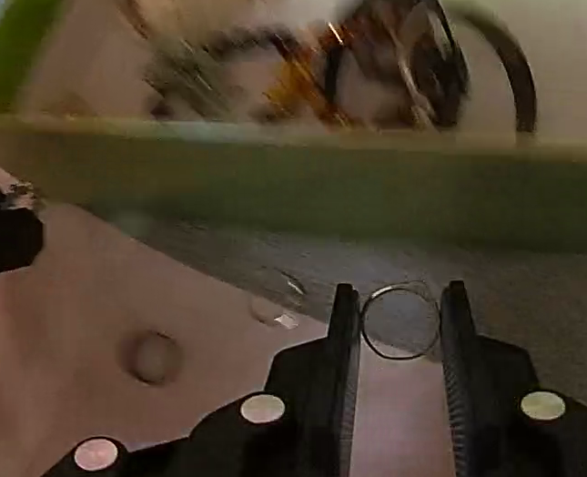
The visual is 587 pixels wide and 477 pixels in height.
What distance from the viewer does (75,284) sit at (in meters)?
0.221

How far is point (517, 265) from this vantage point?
17.3 cm

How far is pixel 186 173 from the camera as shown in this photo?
16.5 cm

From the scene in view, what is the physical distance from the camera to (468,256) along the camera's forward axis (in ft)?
0.589

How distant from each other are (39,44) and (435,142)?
187 mm

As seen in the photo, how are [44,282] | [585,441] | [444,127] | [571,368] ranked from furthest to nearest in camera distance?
[44,282], [444,127], [571,368], [585,441]

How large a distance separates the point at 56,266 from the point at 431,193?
0.164m

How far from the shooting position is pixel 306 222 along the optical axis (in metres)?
0.186

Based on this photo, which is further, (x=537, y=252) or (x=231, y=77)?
(x=231, y=77)

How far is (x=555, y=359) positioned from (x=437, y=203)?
0.215 ft

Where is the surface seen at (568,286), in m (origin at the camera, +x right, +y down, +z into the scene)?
(0.088, 0.018, 0.166)

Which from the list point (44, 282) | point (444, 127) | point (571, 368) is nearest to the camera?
point (571, 368)

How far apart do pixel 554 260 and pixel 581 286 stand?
0.042 ft

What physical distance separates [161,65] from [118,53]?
0.039m

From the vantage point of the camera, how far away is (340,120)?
0.195m

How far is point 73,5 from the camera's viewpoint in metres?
0.234

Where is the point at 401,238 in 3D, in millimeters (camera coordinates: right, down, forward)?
(35, 0, 182)

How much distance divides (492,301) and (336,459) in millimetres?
112

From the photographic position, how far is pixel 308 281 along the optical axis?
0.634 feet

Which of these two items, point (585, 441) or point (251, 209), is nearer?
point (585, 441)

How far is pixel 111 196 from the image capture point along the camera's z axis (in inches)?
8.10

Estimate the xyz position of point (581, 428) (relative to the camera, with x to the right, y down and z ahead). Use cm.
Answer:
(3.9, 2.8, 6.8)

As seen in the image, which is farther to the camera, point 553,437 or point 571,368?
point 571,368
